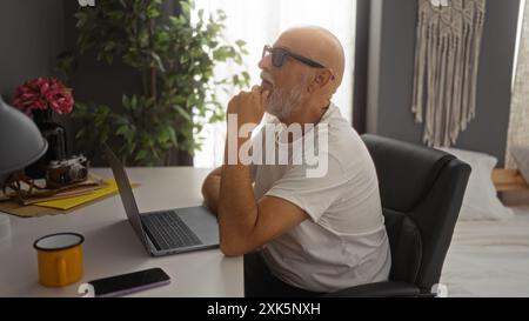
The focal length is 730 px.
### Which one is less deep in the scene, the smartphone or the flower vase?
The smartphone.

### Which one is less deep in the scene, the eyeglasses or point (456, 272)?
The eyeglasses.

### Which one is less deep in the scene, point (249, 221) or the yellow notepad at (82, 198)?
Point (249, 221).

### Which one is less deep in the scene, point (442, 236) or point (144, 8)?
Point (442, 236).

